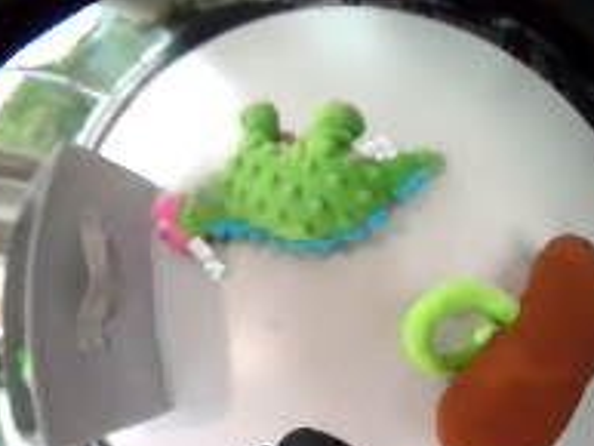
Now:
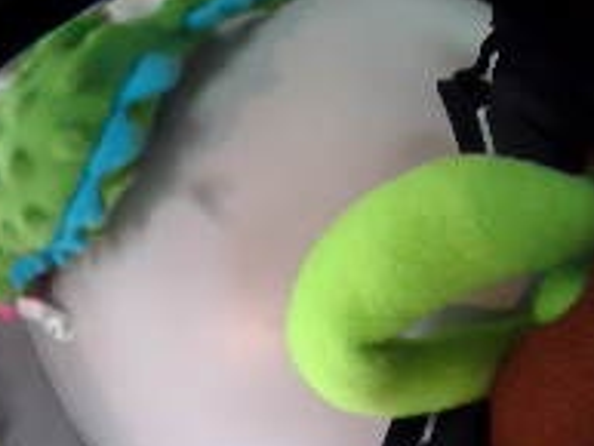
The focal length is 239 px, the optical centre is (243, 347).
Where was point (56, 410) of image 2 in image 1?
[149, 326]
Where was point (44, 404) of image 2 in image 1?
[144, 318]
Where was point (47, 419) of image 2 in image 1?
[142, 329]
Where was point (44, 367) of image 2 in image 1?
[152, 293]
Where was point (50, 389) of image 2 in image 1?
[151, 310]
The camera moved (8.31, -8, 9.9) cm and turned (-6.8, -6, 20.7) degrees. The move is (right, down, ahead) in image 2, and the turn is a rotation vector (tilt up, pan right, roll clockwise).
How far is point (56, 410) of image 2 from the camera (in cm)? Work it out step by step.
Match in image 1: (149, 326)
Lens distortion: too large to triangulate
Estimated depth ≈ 18.2 cm
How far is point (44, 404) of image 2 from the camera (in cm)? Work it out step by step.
Match in image 1: (144, 318)
Lens distortion: too large to triangulate
Estimated depth ≈ 17.4 cm
